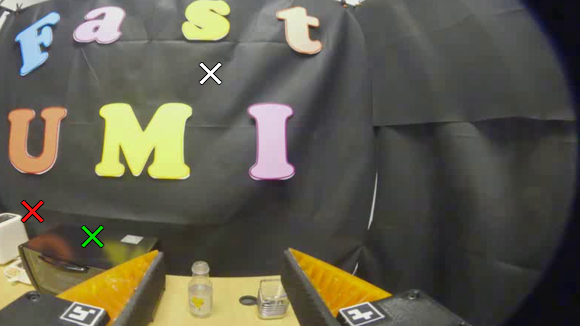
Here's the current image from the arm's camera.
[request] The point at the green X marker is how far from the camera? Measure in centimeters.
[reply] 45.8 centimeters
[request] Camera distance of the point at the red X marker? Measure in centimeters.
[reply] 46.7 centimeters
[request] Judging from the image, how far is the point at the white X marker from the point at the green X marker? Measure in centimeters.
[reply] 74.6 centimeters
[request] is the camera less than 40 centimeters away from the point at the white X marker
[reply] no
